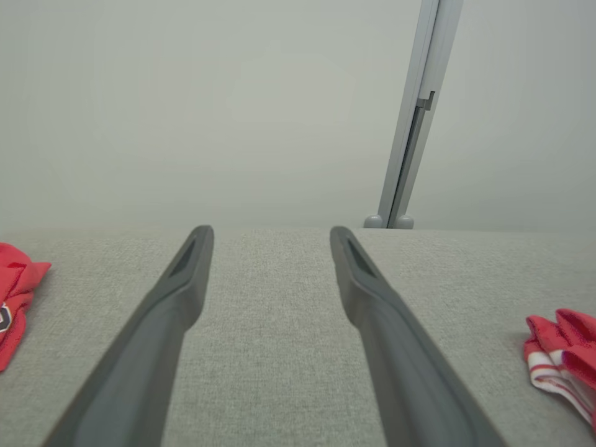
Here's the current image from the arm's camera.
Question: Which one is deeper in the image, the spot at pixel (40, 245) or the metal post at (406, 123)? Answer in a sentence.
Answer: Of the metal post at (406, 123) and the spot at pixel (40, 245), the more distant from the viewpoint is the metal post at (406, 123).

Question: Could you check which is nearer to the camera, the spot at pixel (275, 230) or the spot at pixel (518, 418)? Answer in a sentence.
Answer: Measured from the camera, the closer of the spot at pixel (275, 230) and the spot at pixel (518, 418) is the spot at pixel (518, 418).

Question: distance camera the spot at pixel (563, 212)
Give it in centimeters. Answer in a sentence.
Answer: The distance from the camera to the spot at pixel (563, 212) is 72.1 centimetres.

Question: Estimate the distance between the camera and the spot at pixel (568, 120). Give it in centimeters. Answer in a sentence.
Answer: Relative to the camera, the spot at pixel (568, 120) sits at a depth of 61.3 centimetres.

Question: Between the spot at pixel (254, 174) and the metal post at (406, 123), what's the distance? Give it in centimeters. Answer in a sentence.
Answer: From the spot at pixel (254, 174) to the metal post at (406, 123) it is 31.8 centimetres.

